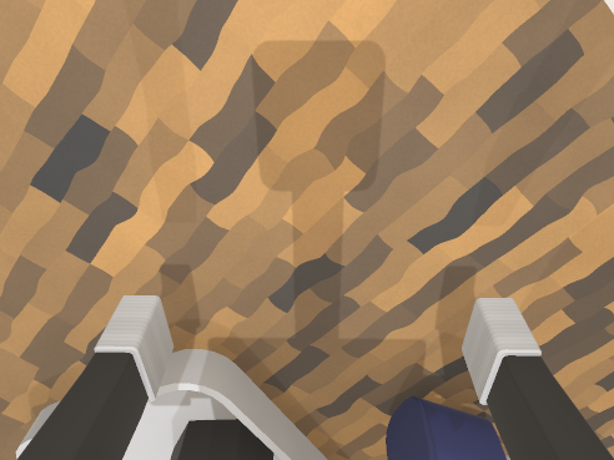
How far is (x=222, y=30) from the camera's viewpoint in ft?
0.33

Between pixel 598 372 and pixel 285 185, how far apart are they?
0.14 meters

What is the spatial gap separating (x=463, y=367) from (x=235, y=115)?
0.12m

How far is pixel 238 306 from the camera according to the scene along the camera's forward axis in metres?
0.15

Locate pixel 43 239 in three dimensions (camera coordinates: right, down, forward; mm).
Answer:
(-83, 3, 134)

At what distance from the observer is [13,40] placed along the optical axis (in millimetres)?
102

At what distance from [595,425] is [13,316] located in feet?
0.77

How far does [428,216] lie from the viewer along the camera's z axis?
0.13 metres

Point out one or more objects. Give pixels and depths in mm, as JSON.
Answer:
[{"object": "tray", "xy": [251, 409], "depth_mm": 160}]

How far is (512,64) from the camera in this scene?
10.2 centimetres

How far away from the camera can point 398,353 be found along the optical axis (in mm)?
158

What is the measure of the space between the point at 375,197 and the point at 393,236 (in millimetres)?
15

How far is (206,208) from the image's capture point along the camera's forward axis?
12.7 cm

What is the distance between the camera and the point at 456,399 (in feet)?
0.56

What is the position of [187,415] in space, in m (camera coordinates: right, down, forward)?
(-0.049, 0.076, 0.176)
